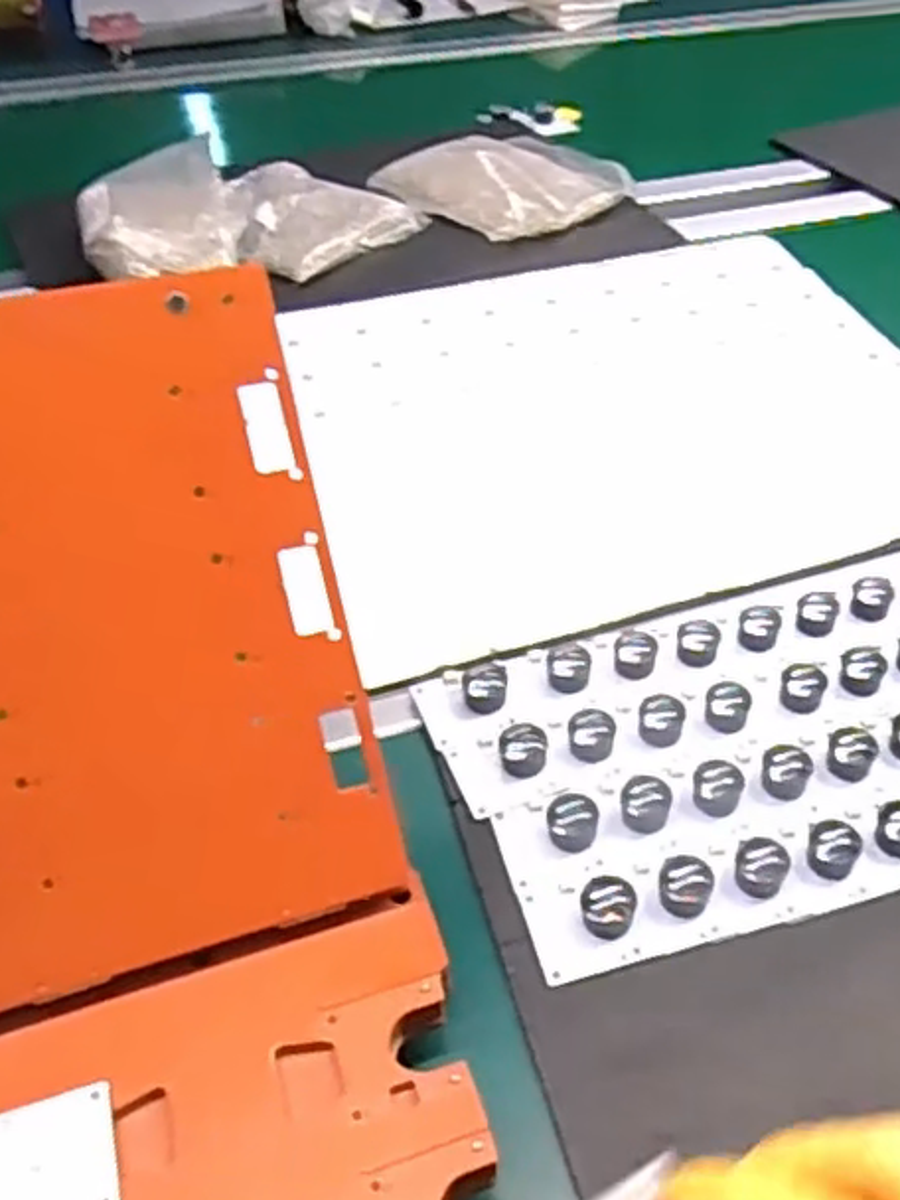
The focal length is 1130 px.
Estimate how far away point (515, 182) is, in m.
0.95
